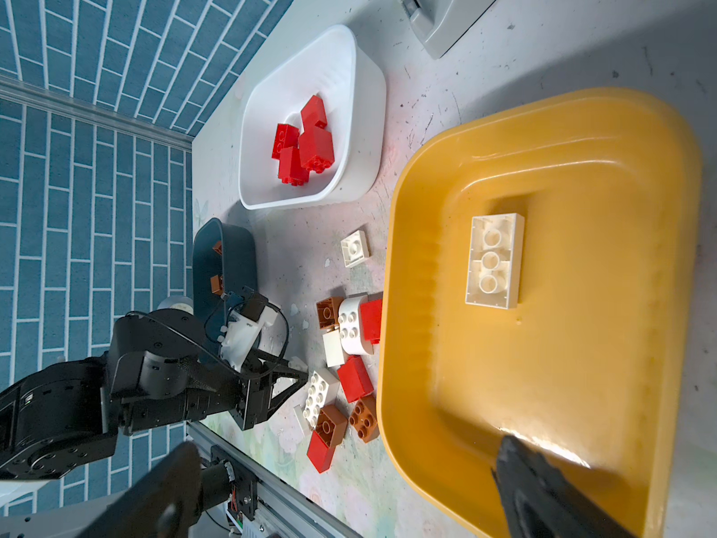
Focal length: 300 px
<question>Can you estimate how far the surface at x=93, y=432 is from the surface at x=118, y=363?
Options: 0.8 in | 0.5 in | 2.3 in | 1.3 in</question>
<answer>2.3 in</answer>
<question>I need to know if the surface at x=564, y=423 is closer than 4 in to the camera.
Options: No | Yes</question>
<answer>No</answer>
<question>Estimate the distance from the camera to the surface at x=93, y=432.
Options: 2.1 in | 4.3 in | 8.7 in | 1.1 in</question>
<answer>8.7 in</answer>
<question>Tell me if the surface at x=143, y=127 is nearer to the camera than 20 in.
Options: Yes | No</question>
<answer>No</answer>
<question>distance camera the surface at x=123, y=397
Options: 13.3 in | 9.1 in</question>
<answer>9.1 in</answer>
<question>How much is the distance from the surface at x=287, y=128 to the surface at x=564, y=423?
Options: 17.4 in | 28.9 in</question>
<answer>17.4 in</answer>
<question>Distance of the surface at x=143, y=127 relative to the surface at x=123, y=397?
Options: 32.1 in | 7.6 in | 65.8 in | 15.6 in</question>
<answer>32.1 in</answer>
